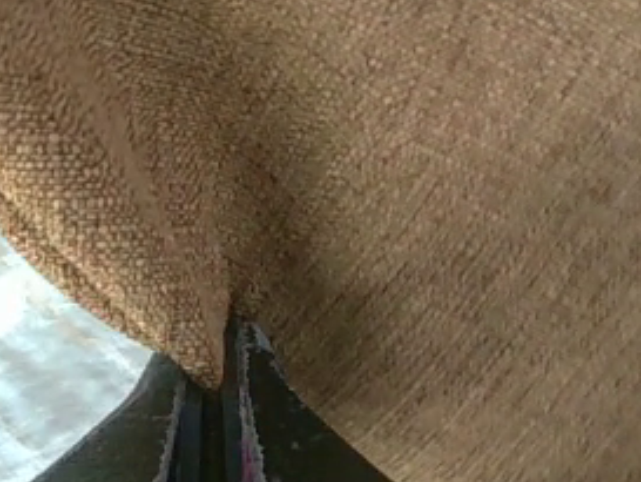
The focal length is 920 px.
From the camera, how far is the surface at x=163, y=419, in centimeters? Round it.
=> About 10 cm
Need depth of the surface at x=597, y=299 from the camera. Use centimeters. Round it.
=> About 14 cm
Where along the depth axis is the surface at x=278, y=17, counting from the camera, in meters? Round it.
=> About 0.13 m
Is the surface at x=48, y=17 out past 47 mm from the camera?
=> Yes
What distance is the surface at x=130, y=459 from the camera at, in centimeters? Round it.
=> About 9 cm
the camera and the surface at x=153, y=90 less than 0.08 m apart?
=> No
